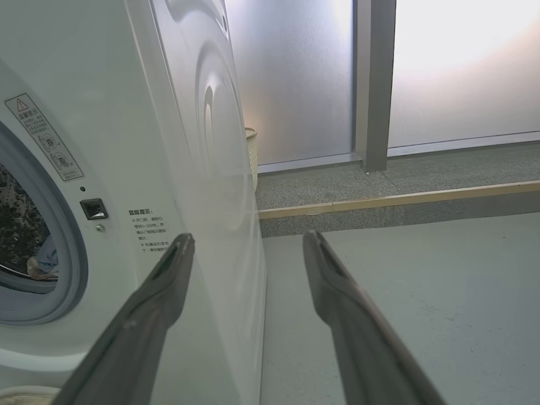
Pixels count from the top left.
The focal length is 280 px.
Q1. Please tell me the depth of the surface at (360, 218) as seen from the camera. (Unit: inches) Reply in plain English.
A1. Roughly 40.0 in from the viewpoint.

Q2. How far is the surface at (437, 176) located from the surface at (426, 41)? (Unit: inches) Reply in plain English.
A2. It's about 19.2 in.

Q3. How far is the surface at (178, 287) from me, looking through this camera? (Unit: inches) Reply in plain English.
A3. The camera is 3.3 in from the surface at (178, 287).

Q4. Can you tell me which is farther away, the surface at (411, 103) or the surface at (471, 319)? Reply in plain English.
A4. The surface at (411, 103), it's more distant.

